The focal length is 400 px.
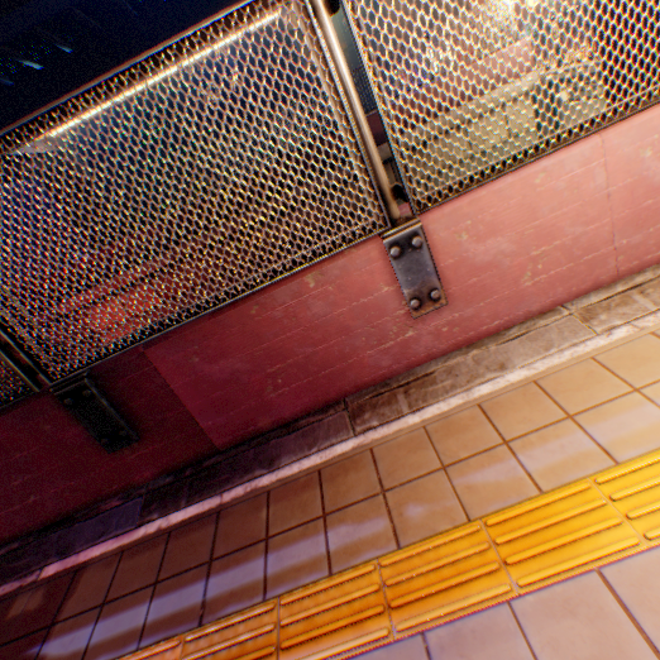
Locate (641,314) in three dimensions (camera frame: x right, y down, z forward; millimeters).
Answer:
(1865, -95, 2433)

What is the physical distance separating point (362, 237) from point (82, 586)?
2711 millimetres

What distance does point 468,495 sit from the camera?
195 cm

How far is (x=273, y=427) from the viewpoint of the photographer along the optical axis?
295 centimetres

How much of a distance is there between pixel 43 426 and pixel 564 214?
365 cm

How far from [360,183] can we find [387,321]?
3.06ft

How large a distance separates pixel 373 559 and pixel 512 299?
5.96 ft

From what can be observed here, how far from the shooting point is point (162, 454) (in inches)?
116

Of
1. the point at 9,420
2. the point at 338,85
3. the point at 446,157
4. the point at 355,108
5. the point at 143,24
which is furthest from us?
the point at 143,24

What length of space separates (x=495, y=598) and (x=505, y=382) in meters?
1.22

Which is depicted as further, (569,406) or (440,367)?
(440,367)

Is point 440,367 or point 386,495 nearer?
point 386,495

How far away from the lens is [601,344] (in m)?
2.38

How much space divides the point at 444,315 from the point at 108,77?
221 cm

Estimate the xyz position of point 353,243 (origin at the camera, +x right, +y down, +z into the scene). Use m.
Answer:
(0.13, -0.47, 2.19)

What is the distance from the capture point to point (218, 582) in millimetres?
2121

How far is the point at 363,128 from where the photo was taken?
213cm

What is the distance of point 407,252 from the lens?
239 cm

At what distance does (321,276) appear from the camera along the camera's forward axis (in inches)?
97.8

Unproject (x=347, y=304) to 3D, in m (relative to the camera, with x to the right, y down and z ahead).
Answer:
(0.11, -0.17, 2.58)

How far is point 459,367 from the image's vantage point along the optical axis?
8.77 feet

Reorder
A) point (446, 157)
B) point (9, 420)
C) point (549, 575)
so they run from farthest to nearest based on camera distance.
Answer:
point (446, 157), point (9, 420), point (549, 575)

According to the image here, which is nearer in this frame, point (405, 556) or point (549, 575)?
point (549, 575)
